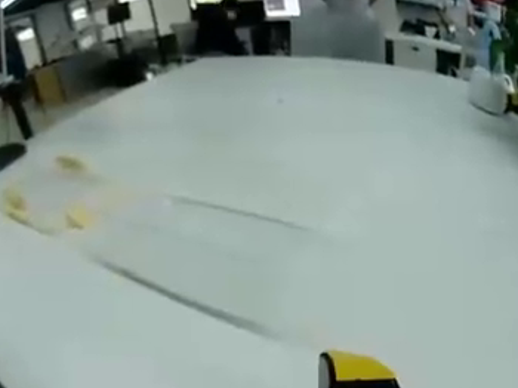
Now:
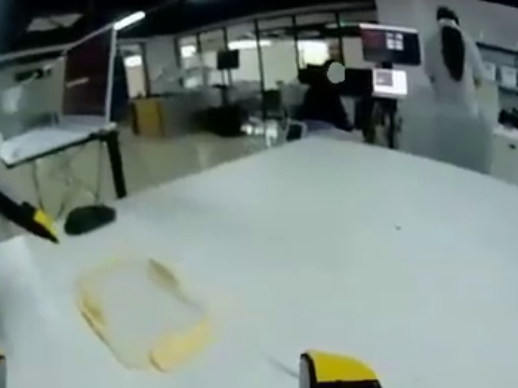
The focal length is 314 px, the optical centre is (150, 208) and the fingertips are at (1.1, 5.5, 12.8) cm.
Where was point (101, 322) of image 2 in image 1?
[23, 210]
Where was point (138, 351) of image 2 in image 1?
[57, 220]
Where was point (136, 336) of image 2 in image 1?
[55, 212]
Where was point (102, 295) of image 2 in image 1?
[23, 193]
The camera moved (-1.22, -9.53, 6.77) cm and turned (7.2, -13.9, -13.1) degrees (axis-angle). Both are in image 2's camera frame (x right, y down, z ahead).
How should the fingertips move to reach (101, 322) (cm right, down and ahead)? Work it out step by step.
Match in image 1: (23, 210)
Lens distortion: too large to triangulate
Estimated depth ≈ 31.9 cm
Right of the camera ≈ -5.2 cm
Down from the camera ≈ 12.2 cm
From the fingertips = (right, down, depth) - fingertips = (-5.2, 12.2, 31.9) - (1.1, 5.5, 12.8) = (-6.3, 6.7, 19.1) cm
Would the fingertips close on that exact spot? no
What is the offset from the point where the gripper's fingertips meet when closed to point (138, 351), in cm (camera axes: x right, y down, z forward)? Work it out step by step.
Match in image 1: (57, 220)
Lens distortion: too large to triangulate
Estimated depth ≈ 28.4 cm
Right of the camera ≈ -1.1 cm
Down from the camera ≈ 14.0 cm
From the fingertips = (right, down, depth) - fingertips = (-1.1, 14.0, 28.4) - (1.1, 5.5, 12.8) = (-2.2, 8.5, 15.6) cm
Would the fingertips close on that exact spot? no
